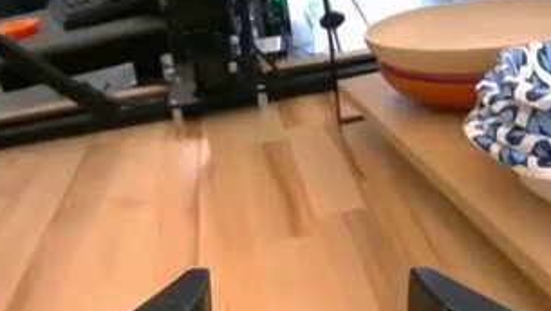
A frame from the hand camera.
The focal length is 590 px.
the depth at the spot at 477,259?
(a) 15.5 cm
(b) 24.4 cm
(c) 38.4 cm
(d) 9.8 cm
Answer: (c)
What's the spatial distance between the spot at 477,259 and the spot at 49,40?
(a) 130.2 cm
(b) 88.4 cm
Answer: (b)
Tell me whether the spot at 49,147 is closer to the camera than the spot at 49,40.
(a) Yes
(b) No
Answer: (a)
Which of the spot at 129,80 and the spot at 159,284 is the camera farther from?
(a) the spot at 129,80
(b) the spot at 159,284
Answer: (a)
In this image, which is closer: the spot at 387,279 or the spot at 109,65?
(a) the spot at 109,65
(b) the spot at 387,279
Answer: (b)
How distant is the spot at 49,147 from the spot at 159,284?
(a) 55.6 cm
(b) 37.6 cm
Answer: (b)
